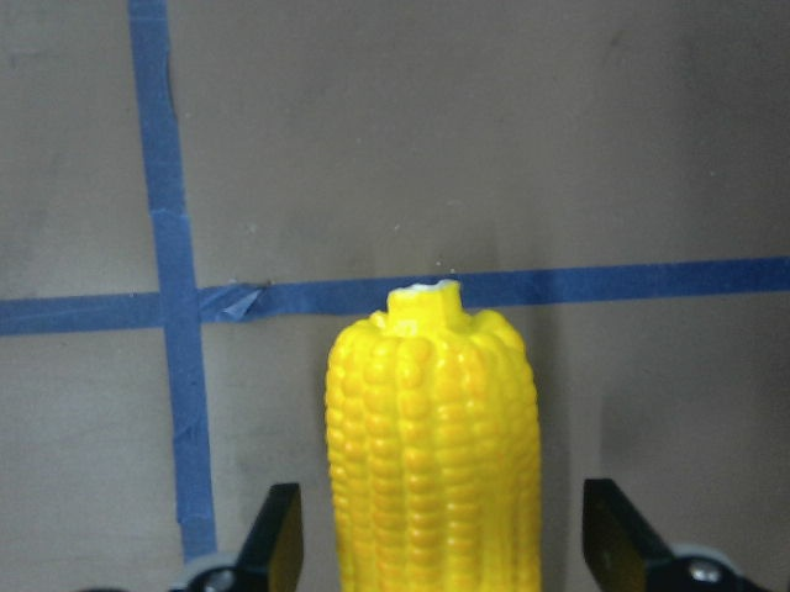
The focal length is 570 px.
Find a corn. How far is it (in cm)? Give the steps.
Location: (435, 443)
Opposite edges: (327, 438), (539, 435)
Span in the image = sqrt((539 - 327)**2 + (438 - 435)**2) = 212 px
Actual span ~ 4.8 cm
Distance from the camera = focal length * actual span / span in the image = 570 * 4.8 / 212 = 12.9 cm
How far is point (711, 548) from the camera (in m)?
0.169
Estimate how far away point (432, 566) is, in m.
0.122
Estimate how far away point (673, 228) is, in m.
0.159
